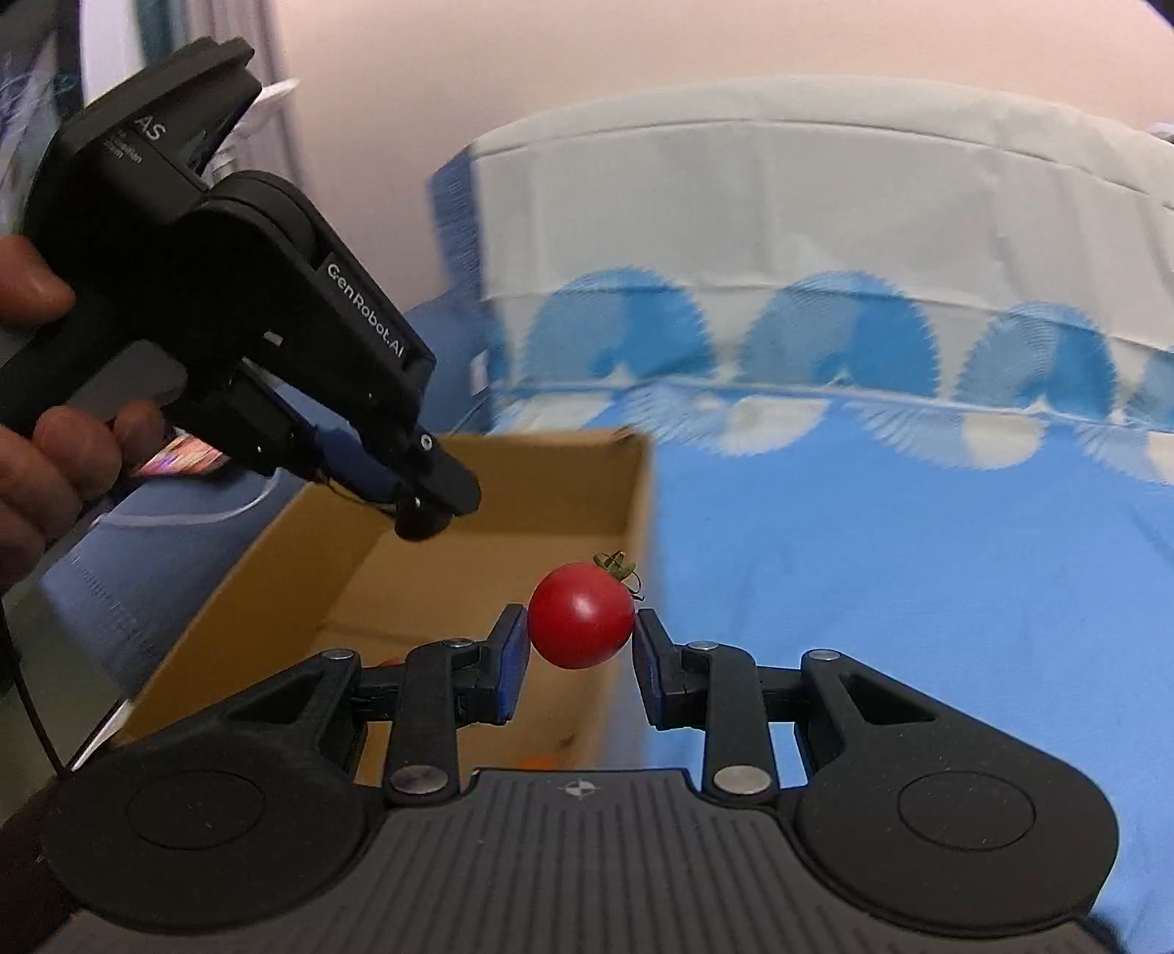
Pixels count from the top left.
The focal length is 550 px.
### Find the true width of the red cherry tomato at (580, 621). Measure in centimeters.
approx. 2.7 centimeters

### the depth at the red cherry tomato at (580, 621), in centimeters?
approx. 13.4 centimeters

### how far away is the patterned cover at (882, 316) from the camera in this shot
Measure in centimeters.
approx. 58.8 centimeters

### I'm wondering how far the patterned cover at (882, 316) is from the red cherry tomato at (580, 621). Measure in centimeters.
approx. 64.0 centimeters

